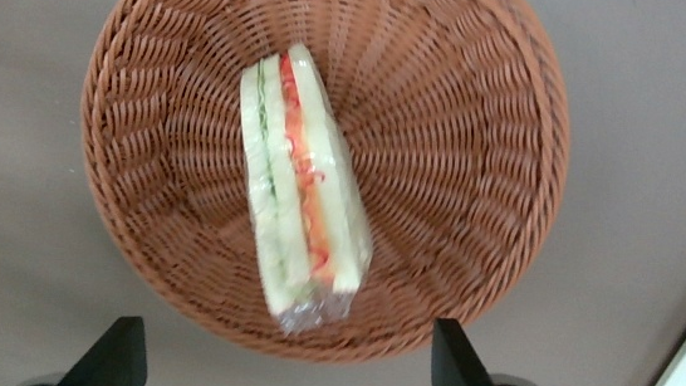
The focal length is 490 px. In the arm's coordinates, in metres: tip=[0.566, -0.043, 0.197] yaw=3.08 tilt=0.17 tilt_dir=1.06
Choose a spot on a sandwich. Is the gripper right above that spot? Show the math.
Sandwich: pixel (300, 193)
Where the gripper would land: (316, 217)
Offset right in the picture: about -0.010 m
Offset up in the picture: about 0.008 m
Picture right, in the arm's axes = (cos(yaw), sin(yaw)) = (cos(3.08), sin(3.08)) = (-0.998, 0.062)
Picture up, in the arm's axes = (-sin(yaw), cos(yaw)) = (-0.062, -0.998)
Move = offset right * picture right + offset up * picture up = -0.010 * (-0.998, 0.062) + 0.008 * (-0.062, -0.998) = (0.009, -0.009) m
Target = tip + move = (0.566, -0.043) + (0.009, -0.009) = (0.575, -0.052) m
Distance to move = sqrt(0.009^2 + (-0.009)^2) = 0.013 m
Lined up (within 0.02 m)? 0.013 < 0.02, so yes
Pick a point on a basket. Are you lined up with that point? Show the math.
Basket: pixel (489, 13)
Where the gripper would land: (316, 217)
Offset right in the picture: about 0.089 m
Offset up in the picture: about 0.097 m
Picture right, in the arm's axes = (cos(yaw), sin(yaw)) = (cos(3.08), sin(3.08)) = (-0.998, 0.062)
Picture up, in the arm's axes = (-sin(yaw), cos(yaw)) = (-0.062, -0.998)
Move = offset right * picture right + offset up * picture up = 0.089 * (-0.998, 0.062) + 0.097 * (-0.062, -0.998) = (-0.095, -0.091) m
Target = tip + move = (0.566, -0.043) + (-0.095, -0.091) = (0.471, -0.134) m
Distance to move = sqrt((-0.095)^2 + (-0.091)^2) = 0.132 m
Lined up (within 0.02 m)? 0.132 >= 0.02, so no
